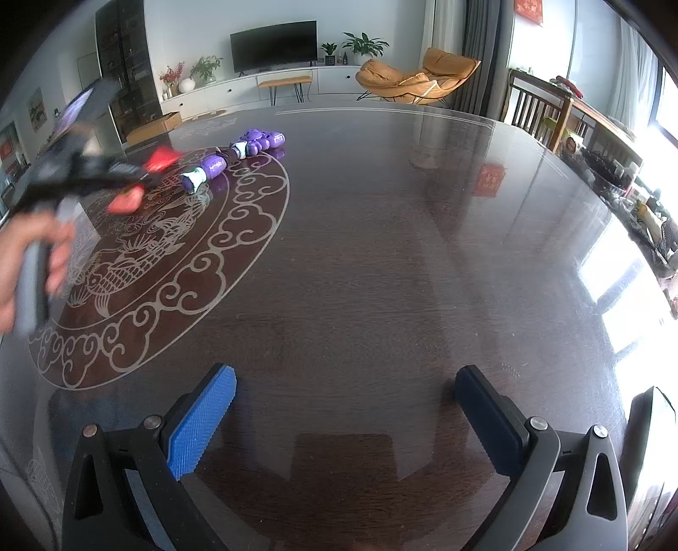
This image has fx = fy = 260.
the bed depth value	Not in view.
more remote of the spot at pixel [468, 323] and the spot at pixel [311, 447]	The spot at pixel [468, 323].
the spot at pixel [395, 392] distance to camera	10.5 cm.
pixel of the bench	[381, 254]
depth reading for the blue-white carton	Not in this picture.
